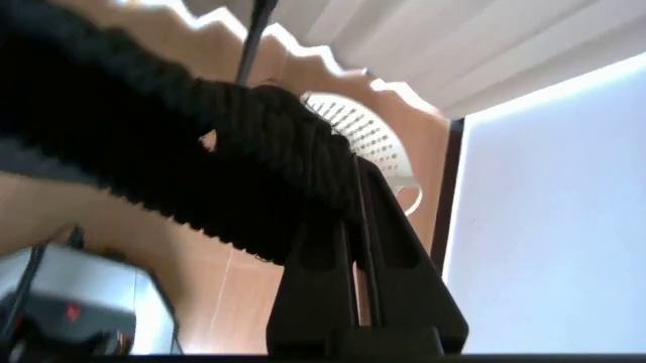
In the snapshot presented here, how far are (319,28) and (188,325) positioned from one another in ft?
3.592

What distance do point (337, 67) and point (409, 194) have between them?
0.653m

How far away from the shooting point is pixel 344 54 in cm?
126.9

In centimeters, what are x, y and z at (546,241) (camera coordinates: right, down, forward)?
(69.6, 19.0, 100.7)

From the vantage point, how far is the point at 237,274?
1.145m

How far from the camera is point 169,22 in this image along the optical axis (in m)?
1.166

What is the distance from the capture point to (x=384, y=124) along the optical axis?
105.8 centimetres

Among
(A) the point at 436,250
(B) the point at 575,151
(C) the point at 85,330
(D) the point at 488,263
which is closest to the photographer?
(C) the point at 85,330

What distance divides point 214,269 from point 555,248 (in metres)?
1.083

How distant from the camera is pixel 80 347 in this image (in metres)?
0.755

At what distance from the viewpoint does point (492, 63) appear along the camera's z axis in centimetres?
108.7

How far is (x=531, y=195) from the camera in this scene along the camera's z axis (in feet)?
3.613

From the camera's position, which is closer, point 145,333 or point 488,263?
point 145,333

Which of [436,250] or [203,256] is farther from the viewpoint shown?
[436,250]

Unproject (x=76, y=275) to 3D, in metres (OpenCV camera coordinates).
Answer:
(-0.581, 0.227, 0.770)

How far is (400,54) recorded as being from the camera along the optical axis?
1.172m

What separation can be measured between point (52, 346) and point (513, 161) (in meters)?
1.478

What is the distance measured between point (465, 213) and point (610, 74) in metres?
0.643

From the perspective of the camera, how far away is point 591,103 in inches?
39.33

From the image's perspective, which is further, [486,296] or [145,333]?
[486,296]

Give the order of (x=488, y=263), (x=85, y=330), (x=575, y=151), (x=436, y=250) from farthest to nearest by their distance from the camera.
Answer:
(x=436, y=250), (x=488, y=263), (x=575, y=151), (x=85, y=330)

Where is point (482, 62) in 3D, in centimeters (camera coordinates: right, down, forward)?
(54.0, -39.5, 109.3)

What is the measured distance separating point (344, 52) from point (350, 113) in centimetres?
32.2
